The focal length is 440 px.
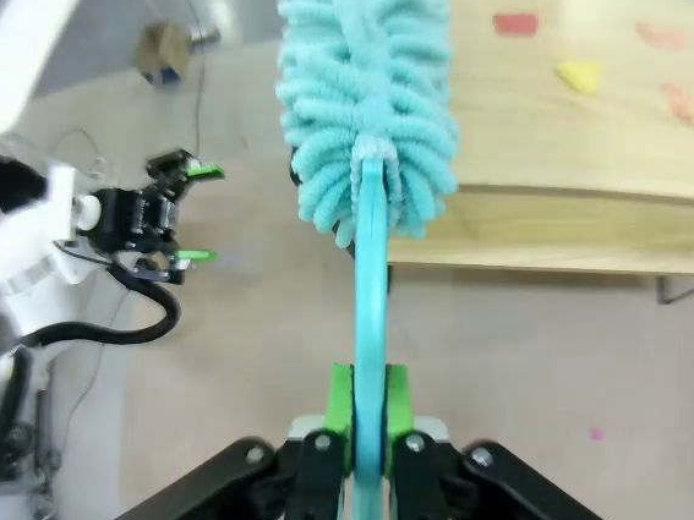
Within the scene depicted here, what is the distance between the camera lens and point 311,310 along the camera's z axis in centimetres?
60.3

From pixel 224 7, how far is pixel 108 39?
26.71 inches

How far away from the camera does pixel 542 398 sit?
1.669 feet

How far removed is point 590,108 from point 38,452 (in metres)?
2.31

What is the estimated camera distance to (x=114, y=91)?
1.65 m

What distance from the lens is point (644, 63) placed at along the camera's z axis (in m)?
0.24

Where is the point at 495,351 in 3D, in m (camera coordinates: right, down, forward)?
(0.190, 0.118, 0.538)

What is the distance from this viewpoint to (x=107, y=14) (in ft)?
5.57

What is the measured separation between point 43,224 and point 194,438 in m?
0.37

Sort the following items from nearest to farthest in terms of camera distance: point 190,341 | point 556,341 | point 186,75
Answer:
point 556,341 < point 190,341 < point 186,75

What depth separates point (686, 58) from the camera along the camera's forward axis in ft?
0.77

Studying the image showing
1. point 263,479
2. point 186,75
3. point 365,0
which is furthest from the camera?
point 186,75

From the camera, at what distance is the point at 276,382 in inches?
23.14

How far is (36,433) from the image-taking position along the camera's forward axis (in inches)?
62.34

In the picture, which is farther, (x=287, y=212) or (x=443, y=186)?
(x=287, y=212)

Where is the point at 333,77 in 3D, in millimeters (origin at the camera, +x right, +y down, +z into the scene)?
(-4, -54, 123)

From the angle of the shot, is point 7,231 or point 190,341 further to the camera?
point 190,341

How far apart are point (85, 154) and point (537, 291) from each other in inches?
67.99

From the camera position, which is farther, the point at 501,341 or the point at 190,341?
the point at 190,341

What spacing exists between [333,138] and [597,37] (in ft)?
0.84

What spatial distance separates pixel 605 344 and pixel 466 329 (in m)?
0.19

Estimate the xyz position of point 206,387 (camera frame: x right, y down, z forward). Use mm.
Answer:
(-206, 187, 607)

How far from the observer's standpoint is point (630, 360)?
0.49 m
